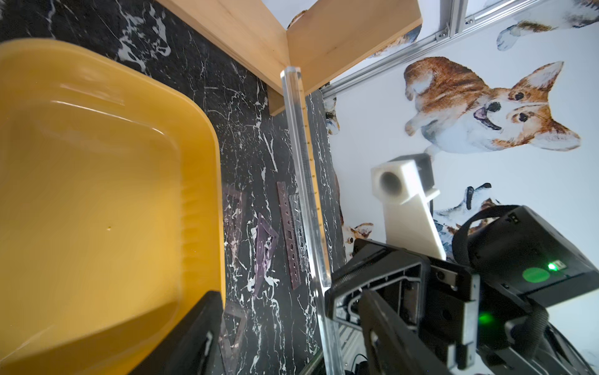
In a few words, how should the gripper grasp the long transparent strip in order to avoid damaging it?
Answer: Gently, with light, even pressure.
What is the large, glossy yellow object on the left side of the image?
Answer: It is a yellow tray or shallow bin.
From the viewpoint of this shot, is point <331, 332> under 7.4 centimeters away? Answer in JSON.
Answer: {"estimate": false}
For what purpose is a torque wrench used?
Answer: A torque wrench is used to tighten a fastener to a specified torque.
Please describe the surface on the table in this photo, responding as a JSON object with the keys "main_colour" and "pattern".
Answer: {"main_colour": "black", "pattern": "white marble-like veins"}
